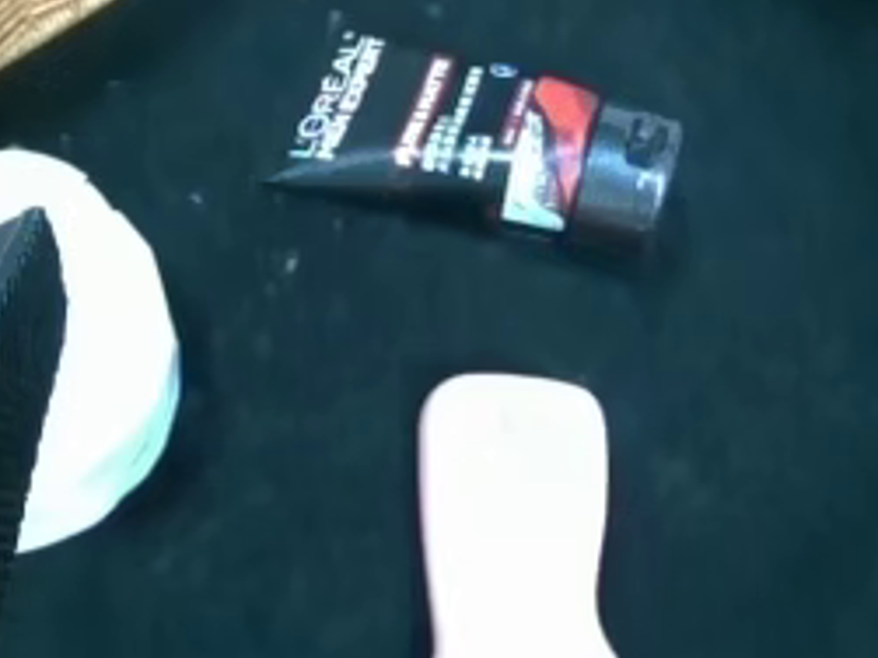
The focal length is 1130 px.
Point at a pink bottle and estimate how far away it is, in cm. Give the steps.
Position in the image: (512, 561)
Endpoints: (428, 598), (600, 592)
Size in the image = sqrt((600 - 428)^2 + (598 - 592)^2) = 172 px
True size: about 4.7 cm
Depth = focal length * true size / size in the image = 1130 * 4.7 / 172 = 30.9 cm
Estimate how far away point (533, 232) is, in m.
0.38
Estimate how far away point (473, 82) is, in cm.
37.0
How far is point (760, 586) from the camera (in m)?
0.35
